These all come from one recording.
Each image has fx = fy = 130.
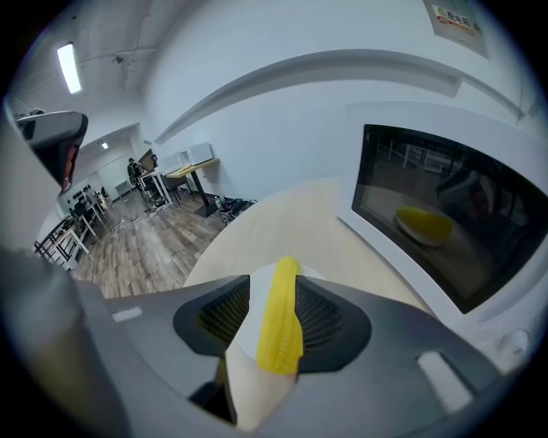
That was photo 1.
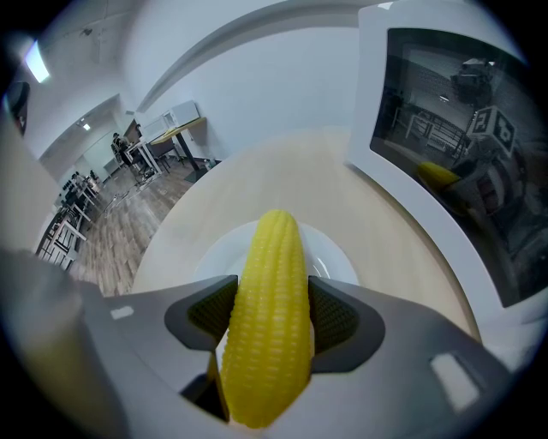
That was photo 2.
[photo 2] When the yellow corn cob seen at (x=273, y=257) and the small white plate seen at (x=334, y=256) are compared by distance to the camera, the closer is the yellow corn cob.
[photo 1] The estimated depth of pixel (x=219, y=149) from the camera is 4.9 ft.
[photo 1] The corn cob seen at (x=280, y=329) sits 0.4 ft from the camera.
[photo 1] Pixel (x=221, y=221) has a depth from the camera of 5.3 ft.
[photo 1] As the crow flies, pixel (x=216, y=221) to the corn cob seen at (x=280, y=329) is 5.6 ft.
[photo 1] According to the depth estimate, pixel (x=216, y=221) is 5.4 ft from the camera.
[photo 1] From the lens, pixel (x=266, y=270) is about 0.7 ft away.
